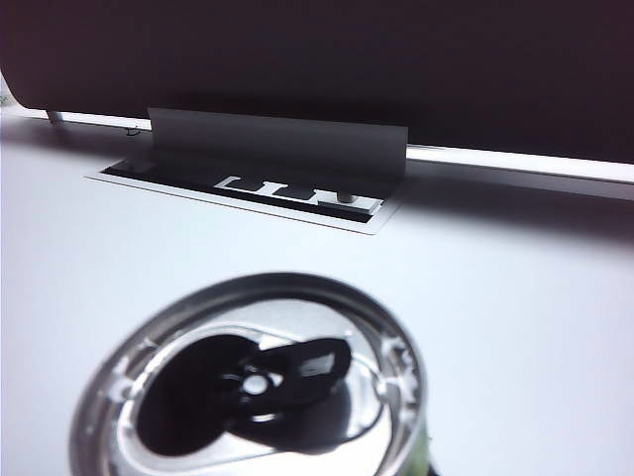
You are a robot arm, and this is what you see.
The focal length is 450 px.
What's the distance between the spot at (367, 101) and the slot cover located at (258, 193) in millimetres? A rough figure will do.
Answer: 144 mm.
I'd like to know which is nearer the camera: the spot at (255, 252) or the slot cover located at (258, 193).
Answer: The spot at (255, 252).
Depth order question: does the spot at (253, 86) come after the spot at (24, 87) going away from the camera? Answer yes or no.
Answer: No.
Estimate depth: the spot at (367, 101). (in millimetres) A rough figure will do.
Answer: 453 mm.
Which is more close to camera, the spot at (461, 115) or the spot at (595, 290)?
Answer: The spot at (595, 290).
